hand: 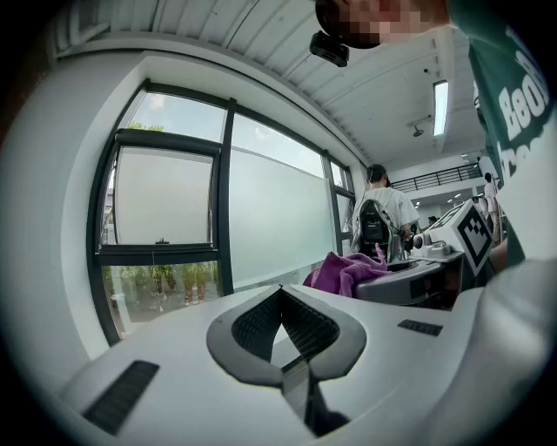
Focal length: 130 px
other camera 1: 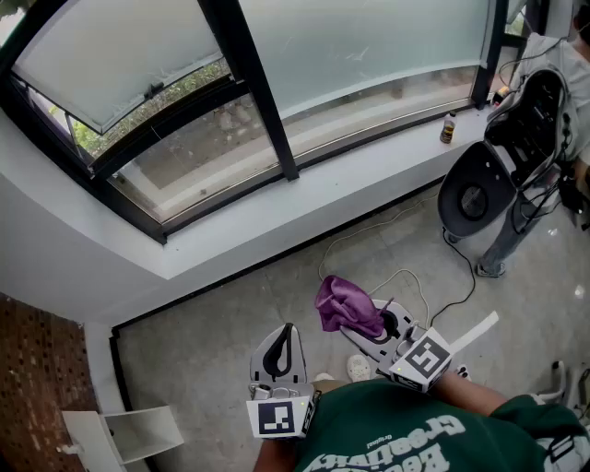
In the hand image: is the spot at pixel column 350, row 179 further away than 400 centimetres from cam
no
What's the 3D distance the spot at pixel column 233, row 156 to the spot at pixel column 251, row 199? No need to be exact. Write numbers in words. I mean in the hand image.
forty-one centimetres
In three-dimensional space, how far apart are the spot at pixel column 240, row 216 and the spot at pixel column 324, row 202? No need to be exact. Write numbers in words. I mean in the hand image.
one hundred thirty centimetres
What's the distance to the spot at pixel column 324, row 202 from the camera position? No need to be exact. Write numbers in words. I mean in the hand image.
one hundred eighty-nine centimetres
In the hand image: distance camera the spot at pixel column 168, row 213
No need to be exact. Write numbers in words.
eighty centimetres
